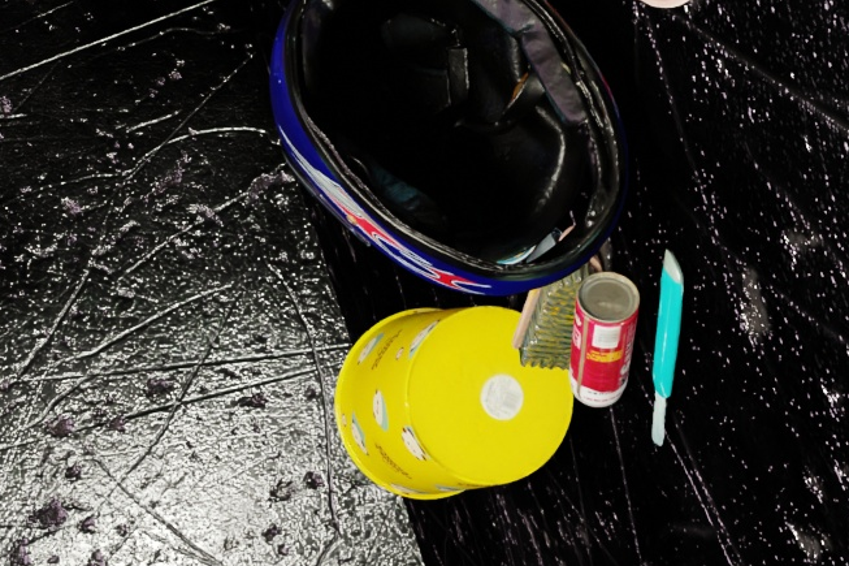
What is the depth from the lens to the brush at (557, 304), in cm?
109.1
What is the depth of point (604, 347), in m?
1.012
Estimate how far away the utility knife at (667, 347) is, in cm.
96.3
